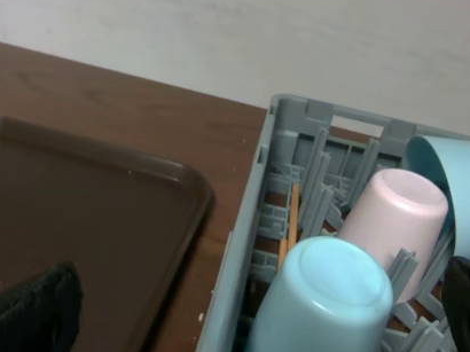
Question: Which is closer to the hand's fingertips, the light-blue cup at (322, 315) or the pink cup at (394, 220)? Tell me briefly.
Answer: The light-blue cup is the nearer one.

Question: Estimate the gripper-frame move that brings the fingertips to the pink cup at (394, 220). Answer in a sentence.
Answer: It's 9.8 cm to the right, 7.7 cm down and 14.4 cm forward.

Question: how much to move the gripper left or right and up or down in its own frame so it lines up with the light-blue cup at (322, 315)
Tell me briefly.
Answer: You'd move 3.2 cm to the right and 6.6 cm down.

